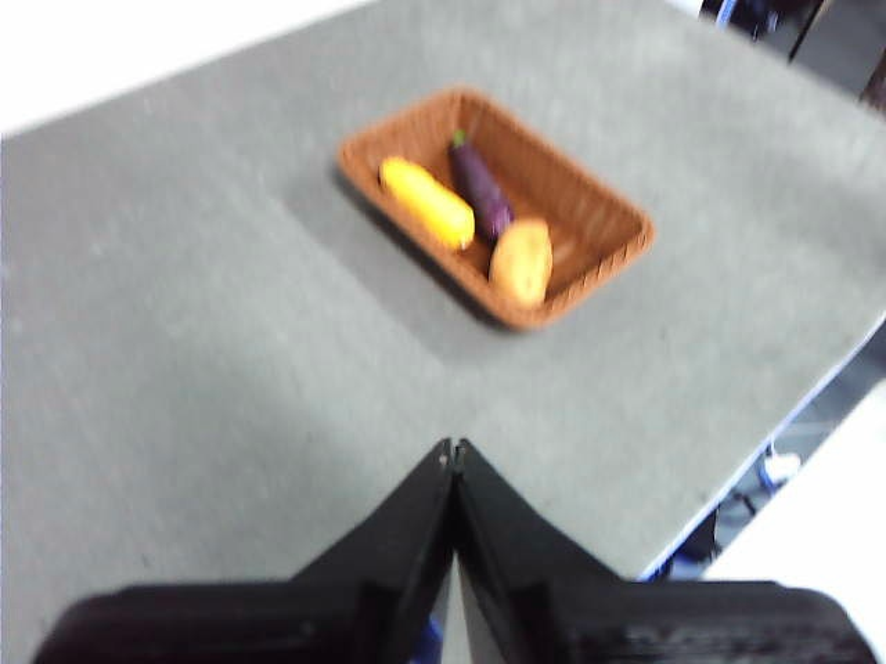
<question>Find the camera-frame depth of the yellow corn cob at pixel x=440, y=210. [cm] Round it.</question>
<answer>Roughly 63 centimeters from the viewpoint.</answer>
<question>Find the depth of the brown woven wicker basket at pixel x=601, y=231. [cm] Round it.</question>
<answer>Roughly 64 centimeters from the viewpoint.</answer>
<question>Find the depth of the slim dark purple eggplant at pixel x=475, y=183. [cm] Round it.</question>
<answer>Roughly 68 centimeters from the viewpoint.</answer>
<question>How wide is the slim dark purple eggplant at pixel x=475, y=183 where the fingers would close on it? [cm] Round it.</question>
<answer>About 4 centimeters.</answer>
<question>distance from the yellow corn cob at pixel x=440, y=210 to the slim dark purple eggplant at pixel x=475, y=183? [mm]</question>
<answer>Around 78 millimeters, point to point.</answer>
